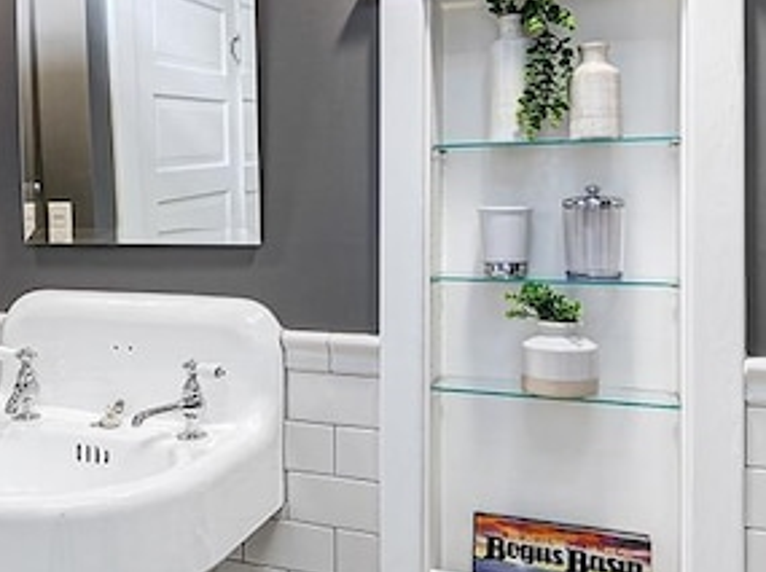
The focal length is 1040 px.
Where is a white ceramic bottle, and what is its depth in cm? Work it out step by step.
Location: (506, 79)
Opposite edges: (503, 140), (509, 14)
Apparent size = √((509 − 503)² + (140 − 14)²) = 126 px
Actual size ≈ 14.7 cm
Distance from the camera = focal length × actual size ÷ apparent size = 1040 × 14.7 ÷ 126 = 121.3 cm
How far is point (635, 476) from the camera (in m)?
1.172
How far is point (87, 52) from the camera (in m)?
1.427
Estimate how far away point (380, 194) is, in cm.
124.9
